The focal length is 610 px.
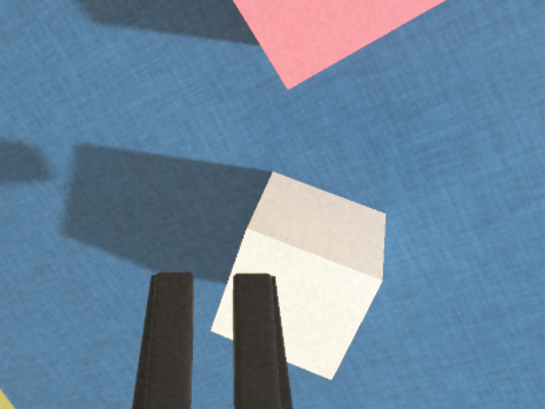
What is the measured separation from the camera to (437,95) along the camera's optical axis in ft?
0.52

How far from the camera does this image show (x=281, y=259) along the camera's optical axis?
14.9 cm

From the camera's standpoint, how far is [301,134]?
17.0 cm

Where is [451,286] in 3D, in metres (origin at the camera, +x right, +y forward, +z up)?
(0.051, 0.182, -0.023)

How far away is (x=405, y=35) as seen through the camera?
0.502 ft

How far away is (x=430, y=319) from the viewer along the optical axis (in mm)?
189

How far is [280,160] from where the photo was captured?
174 mm

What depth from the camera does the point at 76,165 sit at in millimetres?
188

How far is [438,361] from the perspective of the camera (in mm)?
195

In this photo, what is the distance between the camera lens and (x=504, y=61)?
15.2 cm
